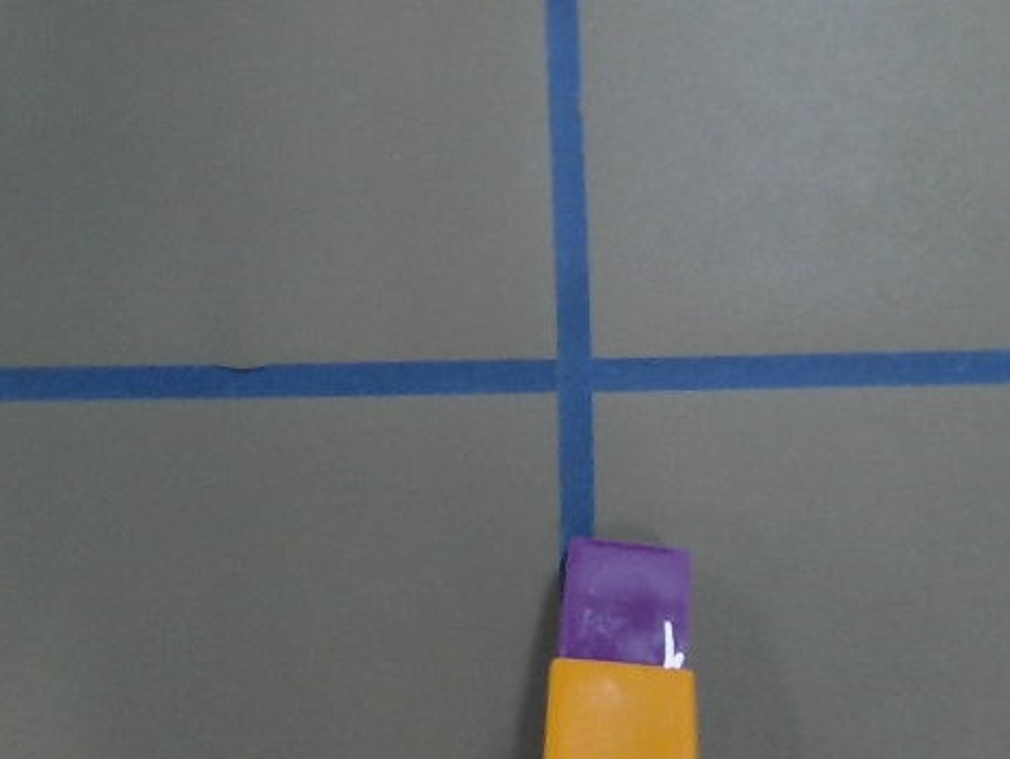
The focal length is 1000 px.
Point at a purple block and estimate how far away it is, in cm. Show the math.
Position in the image: (625, 586)
Endpoints: (565, 597), (688, 609)
Size in pixels = sqrt((688 - 565)^2 + (609 - 597)^2) = 124 px
Real size ≈ 3.2 cm
Depth = focal length * real size / size in pixels = 1000 * 3.2 / 124 = 25.8 cm
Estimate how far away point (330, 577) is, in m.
0.290
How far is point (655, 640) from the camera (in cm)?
25.5
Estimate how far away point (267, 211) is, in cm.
30.8
